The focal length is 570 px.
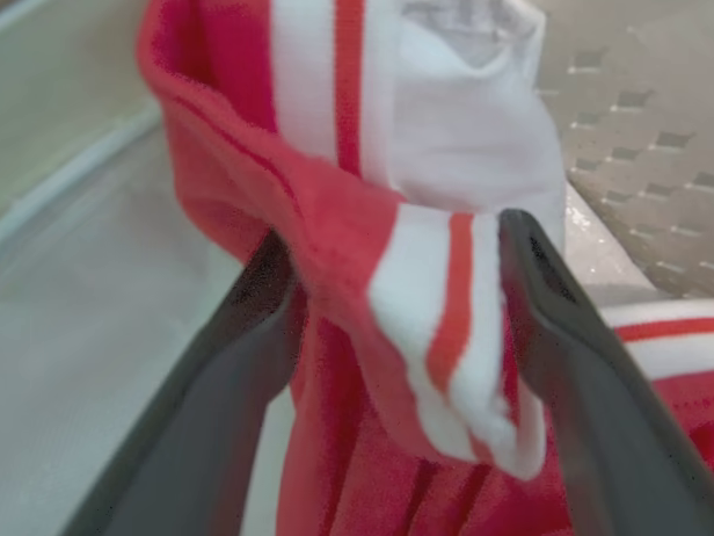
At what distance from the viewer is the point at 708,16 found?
0.092 m

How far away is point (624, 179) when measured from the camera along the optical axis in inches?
5.27

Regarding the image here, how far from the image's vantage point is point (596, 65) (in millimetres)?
114

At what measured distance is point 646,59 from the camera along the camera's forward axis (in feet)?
0.348

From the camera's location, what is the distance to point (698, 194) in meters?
0.122

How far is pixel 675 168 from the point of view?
121 millimetres

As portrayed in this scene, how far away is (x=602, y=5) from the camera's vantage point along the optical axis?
0.102 meters

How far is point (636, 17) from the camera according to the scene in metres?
0.100

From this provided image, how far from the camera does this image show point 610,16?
103mm
